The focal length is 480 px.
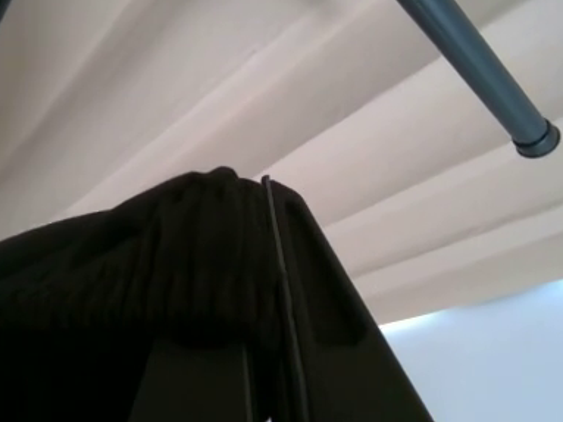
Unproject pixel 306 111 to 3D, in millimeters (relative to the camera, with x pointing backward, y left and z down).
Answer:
(-627, -30, -128)

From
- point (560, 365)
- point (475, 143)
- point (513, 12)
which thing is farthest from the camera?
point (560, 365)

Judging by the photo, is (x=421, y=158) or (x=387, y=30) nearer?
(x=387, y=30)

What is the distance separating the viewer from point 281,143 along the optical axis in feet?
2.22

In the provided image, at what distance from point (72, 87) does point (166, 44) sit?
169mm

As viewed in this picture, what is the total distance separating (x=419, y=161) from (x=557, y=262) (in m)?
0.38

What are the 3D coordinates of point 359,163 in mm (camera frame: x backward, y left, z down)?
(-712, -109, -67)

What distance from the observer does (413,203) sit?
2.582ft

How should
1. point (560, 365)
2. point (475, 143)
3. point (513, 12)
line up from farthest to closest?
1. point (560, 365)
2. point (475, 143)
3. point (513, 12)

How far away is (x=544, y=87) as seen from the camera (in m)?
0.59

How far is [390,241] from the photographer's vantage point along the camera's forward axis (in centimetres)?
88.2

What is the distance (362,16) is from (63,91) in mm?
404

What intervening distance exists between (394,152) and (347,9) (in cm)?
23.5

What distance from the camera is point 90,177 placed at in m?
0.75

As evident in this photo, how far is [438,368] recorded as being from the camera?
3.375 ft

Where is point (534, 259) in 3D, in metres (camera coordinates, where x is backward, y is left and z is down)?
(-0.891, -0.433, 0.085)

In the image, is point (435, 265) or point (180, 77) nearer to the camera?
point (180, 77)

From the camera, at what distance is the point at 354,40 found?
541 mm

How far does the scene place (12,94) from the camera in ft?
2.05

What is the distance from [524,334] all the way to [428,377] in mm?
204

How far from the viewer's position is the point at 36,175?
0.78 m

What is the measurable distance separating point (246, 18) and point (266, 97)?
0.377 feet
